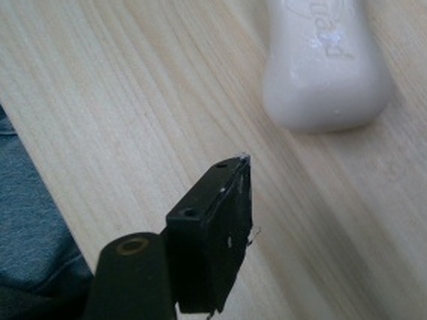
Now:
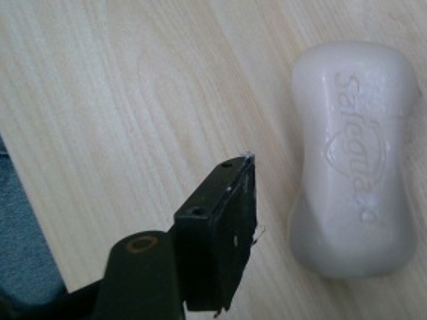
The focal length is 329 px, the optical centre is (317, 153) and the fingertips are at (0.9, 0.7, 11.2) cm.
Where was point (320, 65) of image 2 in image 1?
out of view
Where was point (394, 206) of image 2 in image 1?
[358, 40]
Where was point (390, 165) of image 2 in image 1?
[348, 6]
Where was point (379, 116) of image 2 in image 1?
out of view
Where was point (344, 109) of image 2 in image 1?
out of view
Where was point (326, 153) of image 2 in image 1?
[286, 2]
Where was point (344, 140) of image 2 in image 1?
out of view
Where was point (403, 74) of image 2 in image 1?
out of view
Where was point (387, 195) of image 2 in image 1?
[349, 31]
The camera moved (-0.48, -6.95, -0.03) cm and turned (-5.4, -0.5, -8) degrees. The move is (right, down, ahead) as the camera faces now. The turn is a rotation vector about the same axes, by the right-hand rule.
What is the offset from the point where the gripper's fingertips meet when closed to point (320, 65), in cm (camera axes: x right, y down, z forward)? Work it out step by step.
Same point in image 1: out of view, so can't triangulate
Depth by eye ≈ 12.0 cm
Right of the camera = (x - centre x) × depth / focal length = (320 - 317) × 12.0 / 329 = 0.1 cm
Down from the camera = (y - centre y) × depth / focal length = (65 - 153) × 12.0 / 329 = -3.2 cm
Offset = (right, down, depth) - fingertips = (0.1, -3.2, 12.0) - (0.9, 0.7, 11.2) = (-0.8, -3.9, 0.8) cm
Between the fingers? no
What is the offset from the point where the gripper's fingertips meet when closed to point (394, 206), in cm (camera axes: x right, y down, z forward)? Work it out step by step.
Same point in image 1: (358, 40)
Lens distortion: small
With the camera's turn undone = (358, 40) rotated by (5.4, 0.5, 8) degrees = (381, 11)
Parallax in y = 11 - 206 = -195 px
Pixels from centre = 11 - 153 = -142 px
Depth = (focal length × move down - pixels from centre × move ahead) / parallax = (329 × (-6.95) - (-142) × (-0.03)) / (-195) = (-2286.55 - 4.26) / (-195) = -2290.81 / (-195) = 11.7 cm
Right of the camera = (x - centre x) × depth / focal length = (394 - 317) × 11.7 / 329 = 2.7 cm
Down from the camera = (y - centre y) × depth / focal length = (206 - 153) × 11.7 / 329 = 1.9 cm
Offset = (right, down, depth) - fingertips = (2.7, 1.9, 11.7) - (0.9, 0.7, 11.2) = (1.8, 1.2, 0.5) cm
Between the fingers? maybe
